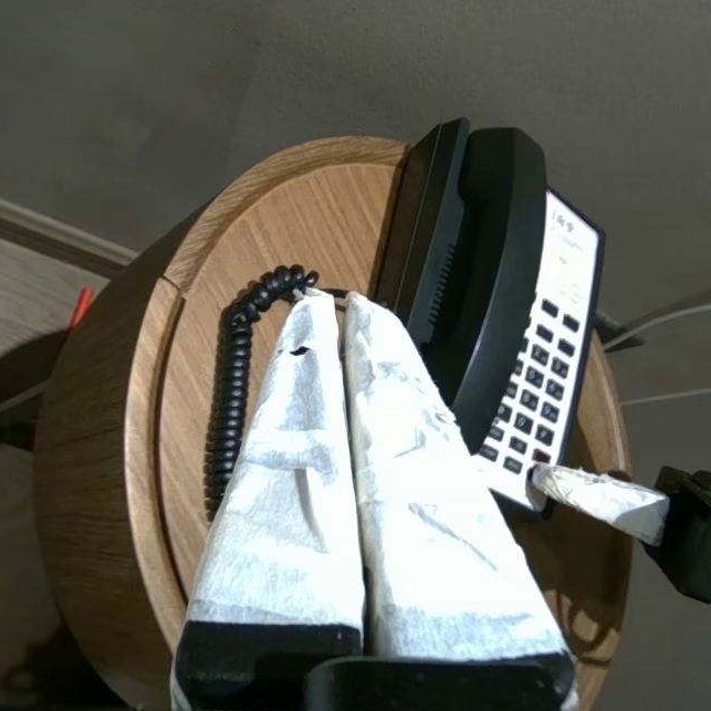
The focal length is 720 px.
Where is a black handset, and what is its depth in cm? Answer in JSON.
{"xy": [462, 251], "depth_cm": 40.7}
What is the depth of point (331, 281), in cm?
42.1
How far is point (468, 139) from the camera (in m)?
0.434
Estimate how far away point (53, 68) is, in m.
0.597
